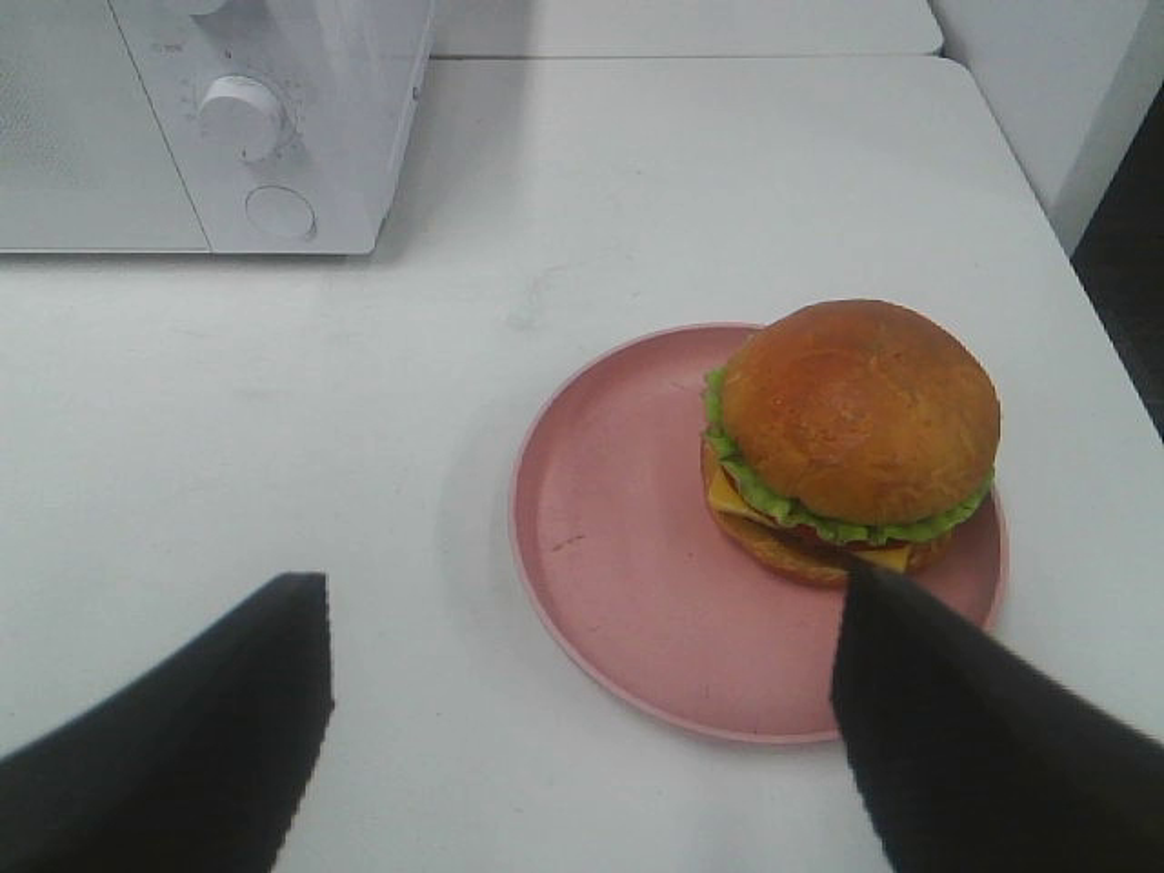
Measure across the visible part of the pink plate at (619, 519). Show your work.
Physical size ~ 18.4 cm
Edges: (606, 355), (732, 736)
Size in pixels = sqrt((732 - 606)**2 + (736 - 355)**2) = 401 px
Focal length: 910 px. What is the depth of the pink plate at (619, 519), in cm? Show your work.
Distance = focal length * physical size / size in pixels = 910 * 18.4 / 401 = 41.8 cm
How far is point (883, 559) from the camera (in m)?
0.368
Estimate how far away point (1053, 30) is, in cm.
57.6
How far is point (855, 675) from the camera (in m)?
0.115
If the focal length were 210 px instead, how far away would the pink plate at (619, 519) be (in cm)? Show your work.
Distance = focal length * physical size / size in pixels = 210 * 18.4 / 401 = 9.6 cm
